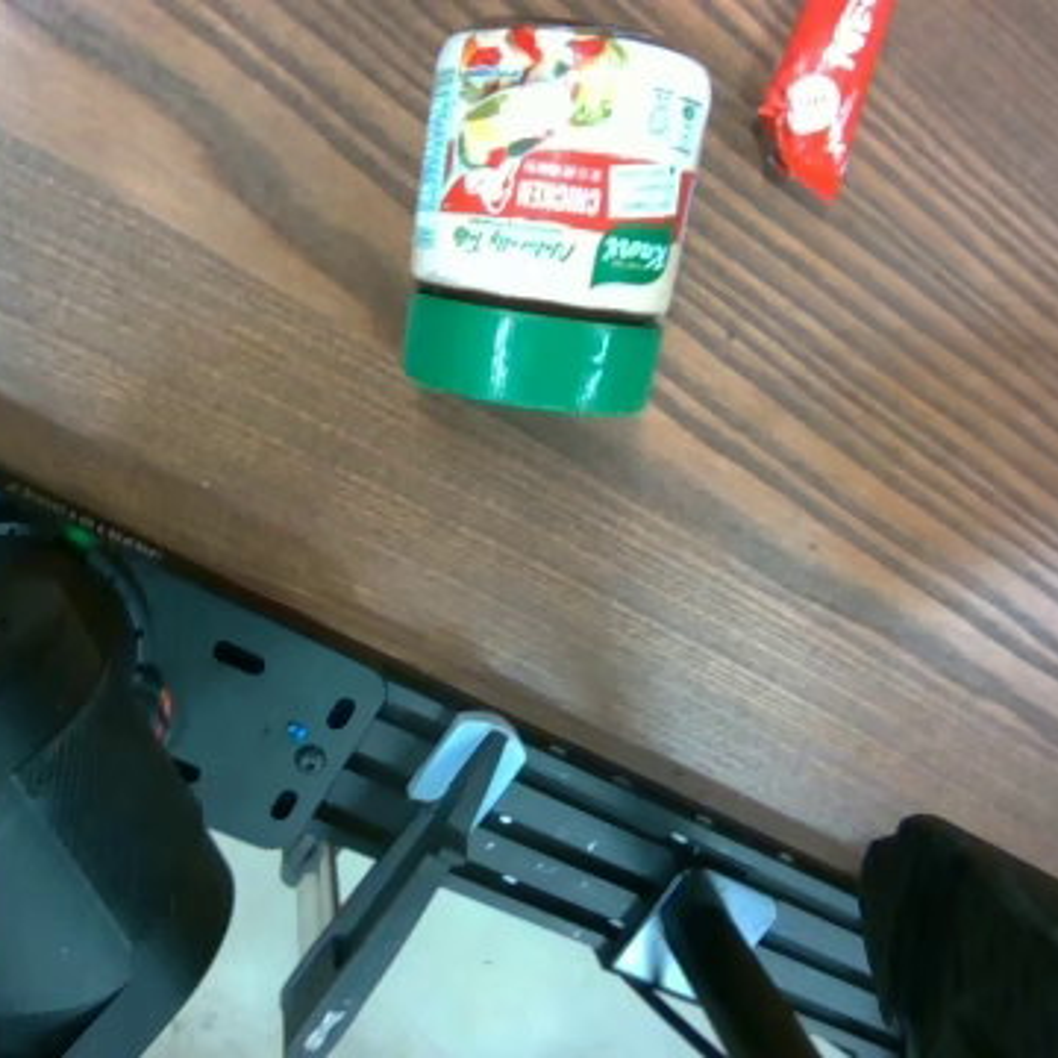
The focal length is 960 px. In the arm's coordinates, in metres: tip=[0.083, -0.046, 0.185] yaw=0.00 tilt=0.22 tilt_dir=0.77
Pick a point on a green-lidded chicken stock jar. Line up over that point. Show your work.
Green-lidded chicken stock jar: pixel (568, 113)
Where the gripper would land: (321, 443)
Offset right in the picture ≈ 0.052 m
Offset up in the picture ≈ 0.086 m
Picture right, in the arm's axes = (cos(yaw), sin(yaw)) = (cos(0.00), sin(0.00)) = (1.000, 0.000)
Picture up, in the arm's axes = (-sin(yaw), cos(yaw)) = (0.000, 1.000)
Move = offset right × picture right + offset up × picture up = 0.052 × (1.000, 0.000) + 0.086 × (0.000, 1.000) = (0.052, 0.086) m
New position = tip + move = (0.083, -0.046) + (0.052, 0.086) = (0.135, 0.040) m
Length of the move = √(0.052² + 0.086²) = 0.100 m
Lined up before the move (within 0.02 m)? 0.100 ≥ 0.02, so no
